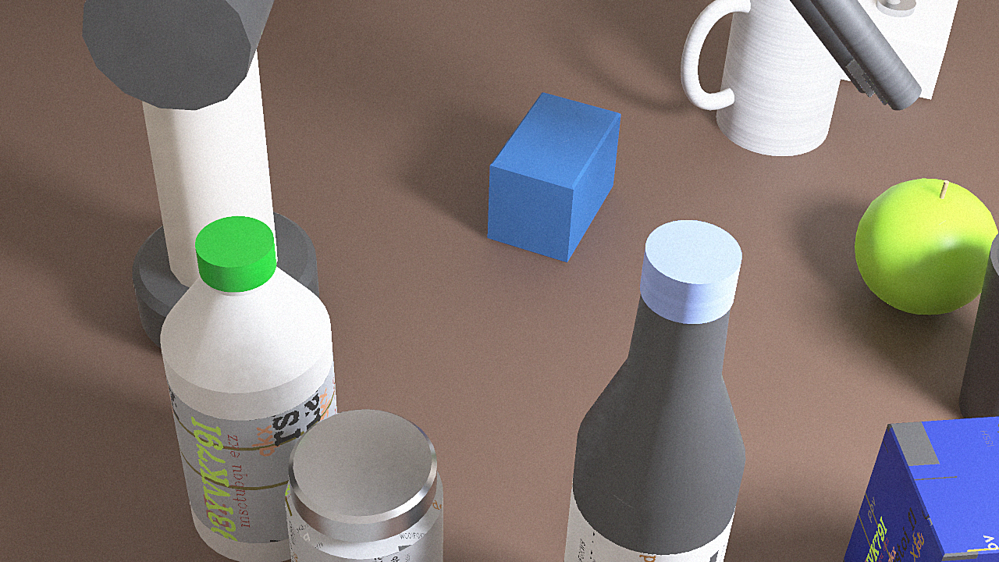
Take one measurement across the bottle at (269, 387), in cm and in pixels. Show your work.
Real size: about 6.6 cm
Edge pixels: (169, 396), (334, 382)
Apparent size = sqrt((334 - 169)^2 + (396 - 382)^2) = 166 px
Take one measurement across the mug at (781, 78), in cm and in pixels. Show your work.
Real size: about 9.8 cm
Edge pixels: (682, 55), (837, 91)
Apparent size = sqrt((837 - 682)^2 + (91 - 55)^2) = 159 px
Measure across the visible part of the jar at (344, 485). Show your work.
Real size: about 5.8 cm
Edge pixels: (287, 485), (442, 485)
Apparent size = 442 - 287 = 155 px
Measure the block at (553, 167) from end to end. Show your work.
Real size: about 8.9 cm
Edge pixels: (528, 250), (574, 100)
Apparent size = sqrt((574 - 528)^2 + (250 - 100)^2) = 157 px
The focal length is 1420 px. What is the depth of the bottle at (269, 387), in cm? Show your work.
Distance = focal length * real size / apparent size = 1420 * 6.6 / 166 = 56.5 cm
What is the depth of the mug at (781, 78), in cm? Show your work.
Distance = focal length * real size / apparent size = 1420 * 9.8 / 159 = 87.5 cm
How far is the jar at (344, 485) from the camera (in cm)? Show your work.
Distance = focal length * real size / apparent size = 1420 * 5.8 / 155 = 53.1 cm
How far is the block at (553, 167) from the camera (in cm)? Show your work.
Distance = focal length * real size / apparent size = 1420 * 8.9 / 157 = 80.5 cm
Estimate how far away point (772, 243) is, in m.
0.80
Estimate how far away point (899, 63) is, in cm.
59.7
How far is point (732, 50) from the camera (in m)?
0.84
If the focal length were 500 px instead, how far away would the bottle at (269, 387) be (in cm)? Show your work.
Distance = focal length * real size / apparent size = 500 * 6.6 / 166 = 19.9 cm
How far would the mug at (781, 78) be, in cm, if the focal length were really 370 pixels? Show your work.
Distance = focal length * real size / apparent size = 370 * 9.8 / 159 = 22.8 cm
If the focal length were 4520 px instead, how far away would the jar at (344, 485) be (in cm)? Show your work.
Distance = focal length * real size / apparent size = 4520 * 5.8 / 155 = 169.1 cm
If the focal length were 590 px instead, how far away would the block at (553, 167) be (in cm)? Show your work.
Distance = focal length * real size / apparent size = 590 * 8.9 / 157 = 33.4 cm
